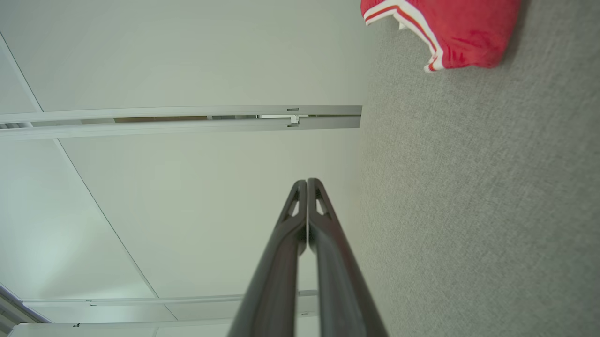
Operator: Tell me how far into the scene the red garment seen at column 450, row 31 sits, measured from the camera. Measure in cm. Return JSON.
Robot: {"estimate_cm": 13.9}
Operator: Pixel column 525, row 62 is less than 23 cm from camera, true? Return JSON.
Robot: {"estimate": true}
Operator: Which one is more distant from the lens: pixel column 401, row 272 or pixel column 300, row 54? Return JSON.
Robot: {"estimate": "pixel column 300, row 54"}
Operator: How far into the scene is pixel column 438, row 230, counting from the camera? Measure in cm. Return JSON.
Robot: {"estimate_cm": 19.6}
Operator: Range to pixel column 397, row 236? Measure in cm. Return JSON.
Robot: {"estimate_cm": 26.7}
Operator: How far is pixel column 145, row 46 from me, looking through this camera? Measure in cm. Return JSON.
Robot: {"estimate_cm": 59.9}
